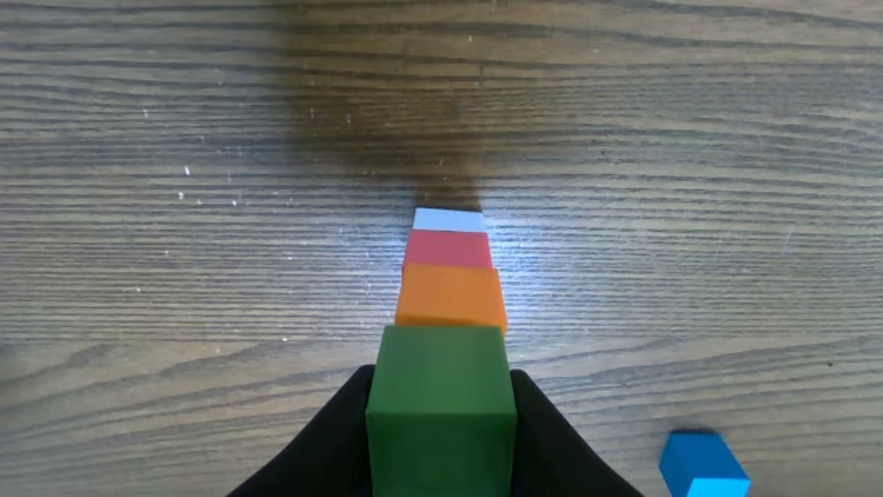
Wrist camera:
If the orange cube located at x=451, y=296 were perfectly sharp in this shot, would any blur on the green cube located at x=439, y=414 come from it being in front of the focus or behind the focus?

in front of the focus

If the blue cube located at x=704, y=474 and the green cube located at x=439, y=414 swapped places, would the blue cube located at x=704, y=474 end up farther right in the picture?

no

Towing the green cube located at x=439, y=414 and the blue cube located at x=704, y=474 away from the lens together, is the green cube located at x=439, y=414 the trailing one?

yes

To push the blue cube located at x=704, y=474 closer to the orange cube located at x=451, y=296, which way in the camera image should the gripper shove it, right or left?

left

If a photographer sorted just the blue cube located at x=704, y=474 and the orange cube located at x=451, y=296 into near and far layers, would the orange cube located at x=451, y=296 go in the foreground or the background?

the foreground

